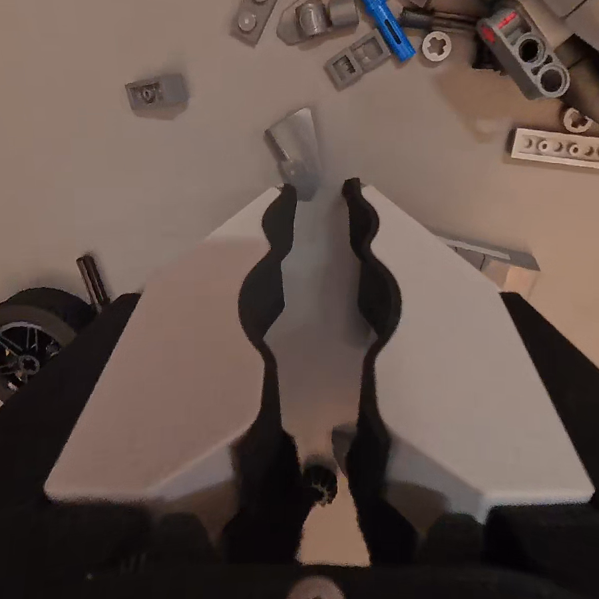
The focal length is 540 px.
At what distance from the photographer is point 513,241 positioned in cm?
15.3

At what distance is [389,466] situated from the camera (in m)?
0.074

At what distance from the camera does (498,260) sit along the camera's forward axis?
146mm

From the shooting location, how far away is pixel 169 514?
0.212 ft

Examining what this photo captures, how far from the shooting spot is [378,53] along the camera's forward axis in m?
0.136
